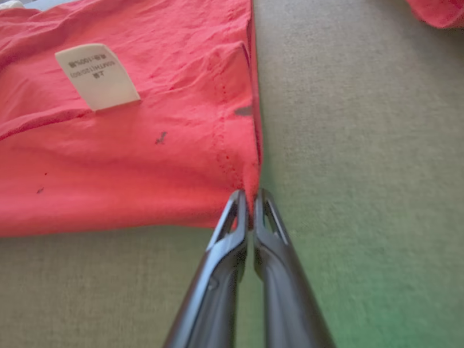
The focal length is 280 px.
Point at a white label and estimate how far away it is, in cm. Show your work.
Position in the image: (89, 62)
Edge pixels: (78, 45), (117, 104)
Size in the image = sqrt((117 - 78)**2 + (104 - 45)**2) = 71 px
Real size ~ 3.7 cm
Depth = focal length * real size / size in the image = 280 * 3.7 / 71 = 14.6 cm
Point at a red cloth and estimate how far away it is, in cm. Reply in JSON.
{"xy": [8, 163], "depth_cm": 16.9}
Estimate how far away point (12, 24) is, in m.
0.262
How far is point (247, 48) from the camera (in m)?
0.174
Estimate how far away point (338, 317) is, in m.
0.107
